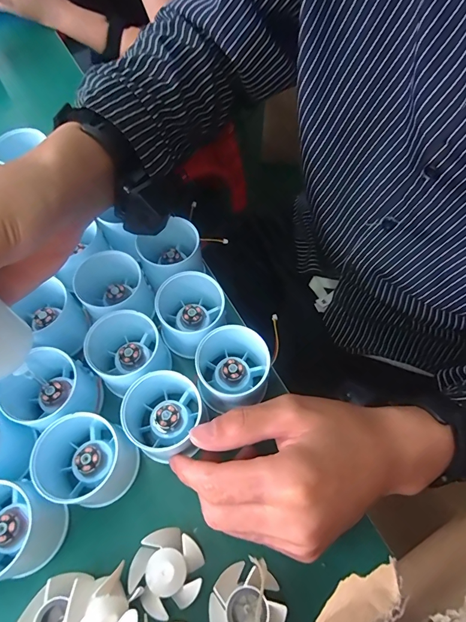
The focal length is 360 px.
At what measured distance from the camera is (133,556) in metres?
0.236

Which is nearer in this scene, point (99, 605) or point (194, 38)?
point (99, 605)

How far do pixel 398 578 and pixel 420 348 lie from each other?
355 mm

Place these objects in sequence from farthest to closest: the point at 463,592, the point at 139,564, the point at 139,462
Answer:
the point at 139,462
the point at 139,564
the point at 463,592

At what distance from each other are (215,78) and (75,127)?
0.154m

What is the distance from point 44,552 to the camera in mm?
234

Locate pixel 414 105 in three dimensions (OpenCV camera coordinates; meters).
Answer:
(0.188, -0.212, 0.375)

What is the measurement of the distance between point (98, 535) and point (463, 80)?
1.627 ft

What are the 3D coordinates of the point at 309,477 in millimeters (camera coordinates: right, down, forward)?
(39, 85, 186)

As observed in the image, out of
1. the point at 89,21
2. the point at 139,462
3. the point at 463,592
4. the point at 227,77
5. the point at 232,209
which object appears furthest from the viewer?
the point at 232,209

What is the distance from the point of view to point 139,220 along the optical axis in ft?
0.842

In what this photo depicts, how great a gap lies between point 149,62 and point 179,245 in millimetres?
148

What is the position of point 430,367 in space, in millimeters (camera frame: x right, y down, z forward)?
(243, 69, 446)

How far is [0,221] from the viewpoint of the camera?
17.3 cm

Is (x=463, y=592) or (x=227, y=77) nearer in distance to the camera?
(x=463, y=592)

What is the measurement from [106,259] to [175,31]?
204 millimetres

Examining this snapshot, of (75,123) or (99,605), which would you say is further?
(75,123)

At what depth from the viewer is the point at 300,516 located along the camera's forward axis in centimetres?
18.4

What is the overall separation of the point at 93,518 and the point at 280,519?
135mm

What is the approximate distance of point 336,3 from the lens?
324 mm

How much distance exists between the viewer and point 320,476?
18.8cm

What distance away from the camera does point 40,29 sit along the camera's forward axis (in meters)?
0.532

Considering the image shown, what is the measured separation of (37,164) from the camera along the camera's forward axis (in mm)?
209
